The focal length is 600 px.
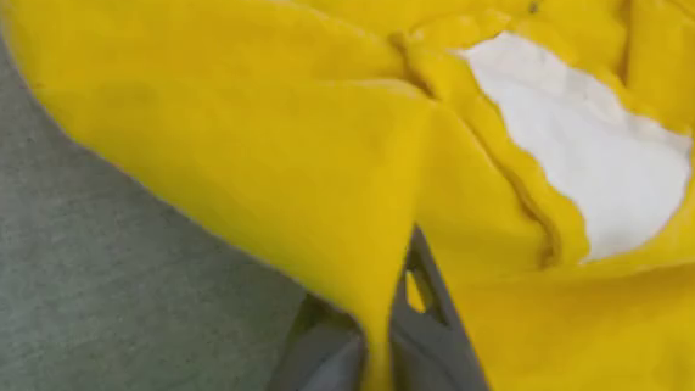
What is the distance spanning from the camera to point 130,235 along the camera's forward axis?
4.66 inches

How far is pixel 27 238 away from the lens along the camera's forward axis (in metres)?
0.113

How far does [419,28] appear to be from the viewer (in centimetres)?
14.8

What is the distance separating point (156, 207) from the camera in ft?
0.397

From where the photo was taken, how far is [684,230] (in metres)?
0.150

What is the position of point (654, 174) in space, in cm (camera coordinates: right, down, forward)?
(7.9, -0.6, 15.1)

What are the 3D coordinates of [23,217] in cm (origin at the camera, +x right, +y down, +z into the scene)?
(-6.1, 0.4, 11.3)

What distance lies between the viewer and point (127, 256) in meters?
0.118

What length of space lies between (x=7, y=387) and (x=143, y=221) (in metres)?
0.038

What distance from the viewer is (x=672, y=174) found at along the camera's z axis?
0.154 m

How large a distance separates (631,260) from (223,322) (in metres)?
0.099

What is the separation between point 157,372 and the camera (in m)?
0.116

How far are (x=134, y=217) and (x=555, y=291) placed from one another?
0.334ft

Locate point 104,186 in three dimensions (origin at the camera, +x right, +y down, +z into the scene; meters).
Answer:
(-0.048, -0.002, 0.118)

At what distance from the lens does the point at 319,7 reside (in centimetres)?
13.6
